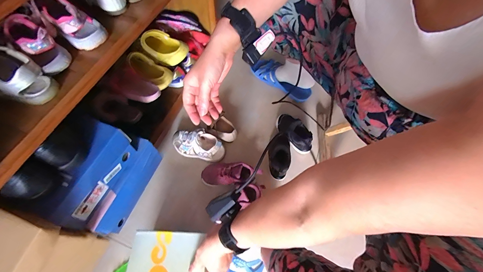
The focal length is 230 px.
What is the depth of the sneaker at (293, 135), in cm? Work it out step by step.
Edge pixels: (279, 115), (310, 150)
Physical size across the line of sight ≈ 15.5 cm
Apparent size = sqrt((310 - 279)^2 + (150 - 115)^2) = 47 px
Distance = focal length * physical size / apparent size = 230 * 15.5 / 47 = 75.9 cm
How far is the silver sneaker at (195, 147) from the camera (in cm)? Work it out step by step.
Edge pixels: (172, 138), (224, 149)
Physical size across the line of sight ≈ 17.0 cm
Apparent size = sqrt((224 - 172)^2 + (149 - 138)^2) = 53 px
Distance = focal length * physical size / apparent size = 230 * 17.0 / 53 = 73.8 cm
